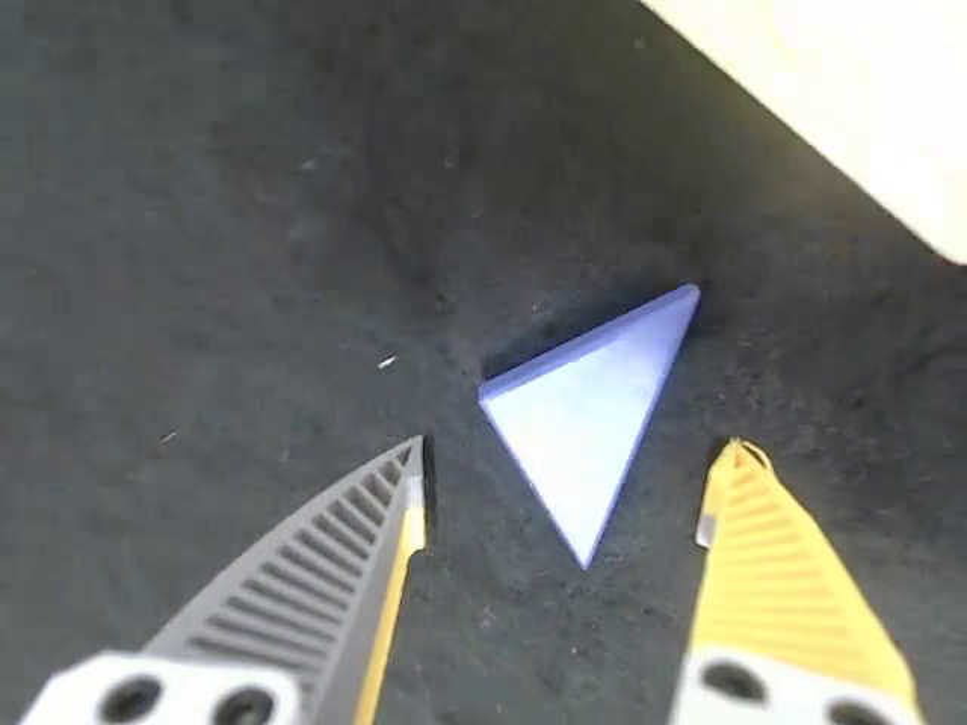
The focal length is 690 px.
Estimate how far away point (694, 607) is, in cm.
17.4
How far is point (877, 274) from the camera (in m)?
0.135
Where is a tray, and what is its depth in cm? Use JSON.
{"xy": [846, 91], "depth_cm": 12.0}
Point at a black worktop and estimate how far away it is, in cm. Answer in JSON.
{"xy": [228, 227], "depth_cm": 14.7}
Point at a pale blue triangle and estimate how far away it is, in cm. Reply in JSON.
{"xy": [593, 413], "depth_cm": 14.3}
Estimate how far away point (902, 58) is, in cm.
11.7
